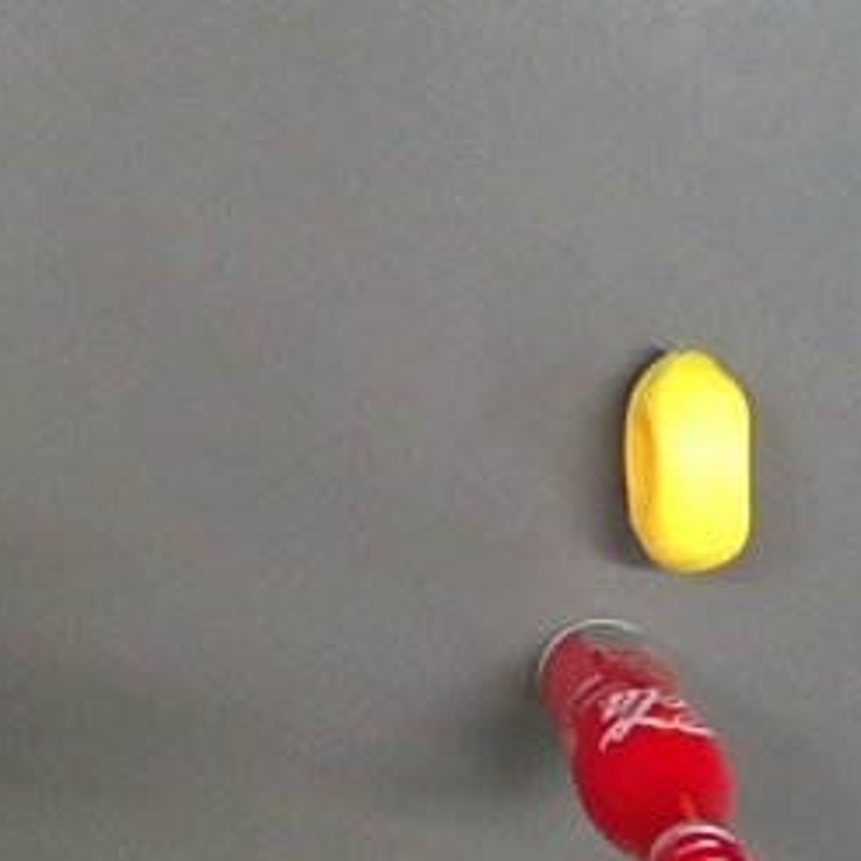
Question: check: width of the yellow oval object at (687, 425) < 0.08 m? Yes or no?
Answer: Yes

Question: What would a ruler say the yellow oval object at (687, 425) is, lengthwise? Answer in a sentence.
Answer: The actual length of the yellow oval object at (687, 425) is close to 0.084 m.

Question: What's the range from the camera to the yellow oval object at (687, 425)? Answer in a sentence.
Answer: The depth of the yellow oval object at (687, 425) is 0.501 m.

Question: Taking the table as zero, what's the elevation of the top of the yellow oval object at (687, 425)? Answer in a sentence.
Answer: The top of the yellow oval object at (687, 425) is 0.050 m above the table.

